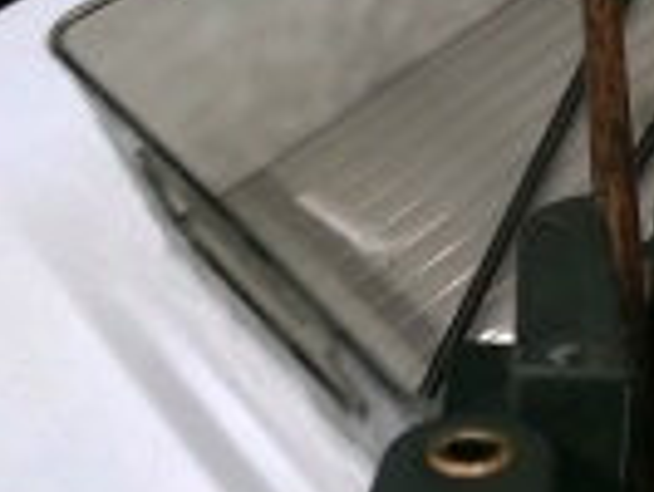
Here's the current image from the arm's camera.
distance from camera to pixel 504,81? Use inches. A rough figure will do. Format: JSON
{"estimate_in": 13}
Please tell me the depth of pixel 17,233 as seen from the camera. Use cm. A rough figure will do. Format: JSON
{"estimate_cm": 34}
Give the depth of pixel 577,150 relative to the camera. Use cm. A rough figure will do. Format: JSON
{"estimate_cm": 30}
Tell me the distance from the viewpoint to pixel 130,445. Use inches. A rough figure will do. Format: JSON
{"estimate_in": 11}
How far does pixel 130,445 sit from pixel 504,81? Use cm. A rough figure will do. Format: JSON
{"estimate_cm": 15}
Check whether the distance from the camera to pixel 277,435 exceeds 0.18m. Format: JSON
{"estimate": true}
